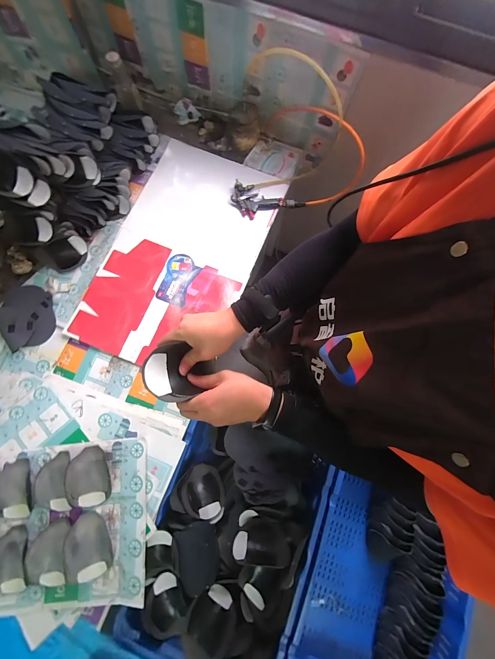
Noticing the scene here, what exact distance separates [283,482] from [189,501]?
29.5cm

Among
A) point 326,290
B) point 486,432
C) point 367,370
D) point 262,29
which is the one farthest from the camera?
point 262,29

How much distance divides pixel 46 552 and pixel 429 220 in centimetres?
108.6

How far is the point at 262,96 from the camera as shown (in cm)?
83.5

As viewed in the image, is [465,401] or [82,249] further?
[82,249]

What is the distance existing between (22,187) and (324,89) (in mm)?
917

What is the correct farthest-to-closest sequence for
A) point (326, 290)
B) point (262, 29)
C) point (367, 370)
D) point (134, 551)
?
1. point (262, 29)
2. point (134, 551)
3. point (326, 290)
4. point (367, 370)

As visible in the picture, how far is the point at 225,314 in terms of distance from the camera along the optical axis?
1.378 ft

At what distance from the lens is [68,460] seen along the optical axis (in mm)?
740

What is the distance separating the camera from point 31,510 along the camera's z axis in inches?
27.88

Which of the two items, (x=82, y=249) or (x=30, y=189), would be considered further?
(x=82, y=249)

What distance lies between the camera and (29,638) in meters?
0.659

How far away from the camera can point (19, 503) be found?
708 millimetres

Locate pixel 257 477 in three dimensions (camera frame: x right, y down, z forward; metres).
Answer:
(0.031, 0.449, 0.793)

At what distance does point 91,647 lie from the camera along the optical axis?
67.2cm

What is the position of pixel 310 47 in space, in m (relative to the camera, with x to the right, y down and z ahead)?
(0.187, -0.835, 0.772)

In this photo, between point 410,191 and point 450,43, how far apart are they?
0.816 m

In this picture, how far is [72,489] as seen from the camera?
0.697 meters

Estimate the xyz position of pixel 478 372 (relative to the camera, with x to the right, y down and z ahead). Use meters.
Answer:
(0.188, 0.035, 0.212)

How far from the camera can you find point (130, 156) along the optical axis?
0.907 meters

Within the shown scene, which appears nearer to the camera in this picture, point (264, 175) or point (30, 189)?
point (30, 189)

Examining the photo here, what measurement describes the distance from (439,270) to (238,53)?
1.064 m

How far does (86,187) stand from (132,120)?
34.0cm
